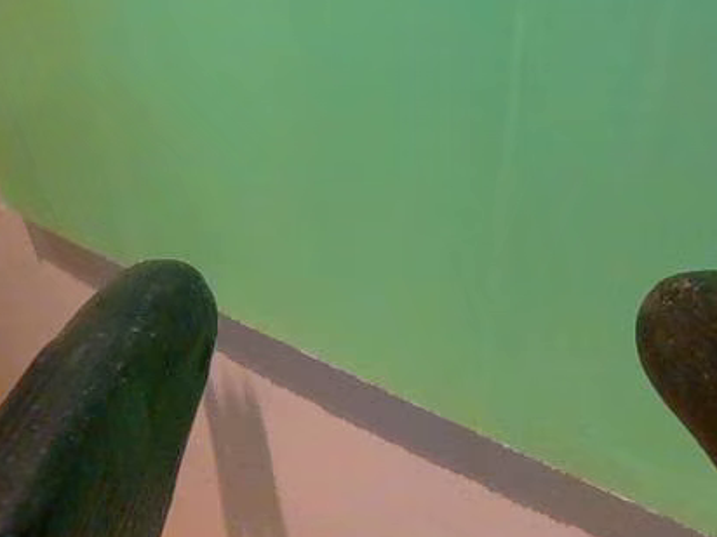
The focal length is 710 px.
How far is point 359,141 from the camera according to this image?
0.296m

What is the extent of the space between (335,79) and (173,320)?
0.221 metres

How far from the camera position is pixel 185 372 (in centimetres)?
8.5

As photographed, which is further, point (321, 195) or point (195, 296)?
point (321, 195)

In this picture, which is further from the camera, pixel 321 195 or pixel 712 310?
pixel 321 195

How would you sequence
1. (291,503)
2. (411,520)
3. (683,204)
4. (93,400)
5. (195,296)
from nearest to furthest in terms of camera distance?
(93,400) < (195,296) < (683,204) < (411,520) < (291,503)

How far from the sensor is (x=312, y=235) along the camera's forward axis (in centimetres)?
34.3

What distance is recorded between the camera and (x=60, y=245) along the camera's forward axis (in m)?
0.546

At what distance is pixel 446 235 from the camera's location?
294mm

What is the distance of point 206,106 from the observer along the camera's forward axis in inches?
13.52

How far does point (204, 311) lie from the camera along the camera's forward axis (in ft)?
0.303

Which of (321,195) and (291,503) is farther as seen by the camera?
(291,503)

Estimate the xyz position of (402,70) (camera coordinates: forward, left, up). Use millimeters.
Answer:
(267, -17, 76)

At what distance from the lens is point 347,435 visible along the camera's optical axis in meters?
0.442

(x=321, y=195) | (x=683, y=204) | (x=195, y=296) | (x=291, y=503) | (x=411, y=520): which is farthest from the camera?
(x=291, y=503)

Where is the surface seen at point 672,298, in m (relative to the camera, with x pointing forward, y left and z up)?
(0.090, -0.041, -0.004)

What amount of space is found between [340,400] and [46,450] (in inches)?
14.52

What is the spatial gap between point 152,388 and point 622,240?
0.208 metres

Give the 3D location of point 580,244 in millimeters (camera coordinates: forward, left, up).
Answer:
(258, -82, 9)

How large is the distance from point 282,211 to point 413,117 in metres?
0.100

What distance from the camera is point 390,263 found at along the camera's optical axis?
32.1 cm

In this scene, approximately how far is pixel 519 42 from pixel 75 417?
207mm

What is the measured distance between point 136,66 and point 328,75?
12.6cm
